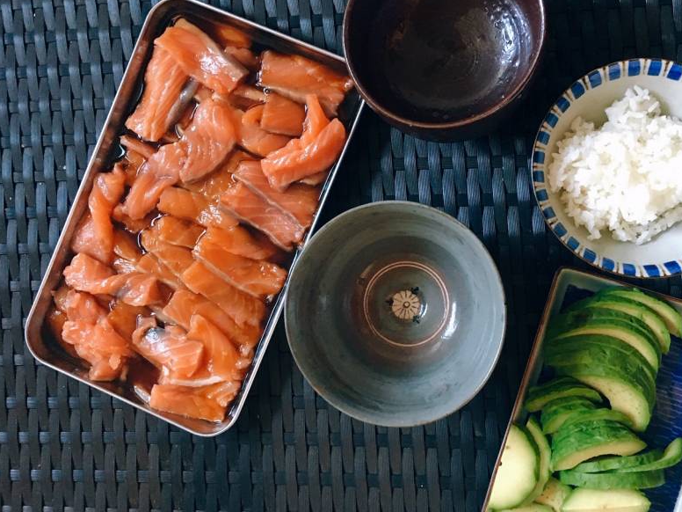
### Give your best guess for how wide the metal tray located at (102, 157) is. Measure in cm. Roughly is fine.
14 cm

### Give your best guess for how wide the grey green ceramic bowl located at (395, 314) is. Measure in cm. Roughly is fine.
13 cm

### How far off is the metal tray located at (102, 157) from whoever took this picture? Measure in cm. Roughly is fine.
60 cm

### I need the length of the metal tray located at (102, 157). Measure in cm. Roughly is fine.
23 cm

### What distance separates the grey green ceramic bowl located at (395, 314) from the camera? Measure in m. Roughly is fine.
0.60 m

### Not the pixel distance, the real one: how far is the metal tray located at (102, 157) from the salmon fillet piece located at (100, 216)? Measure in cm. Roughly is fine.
4 cm

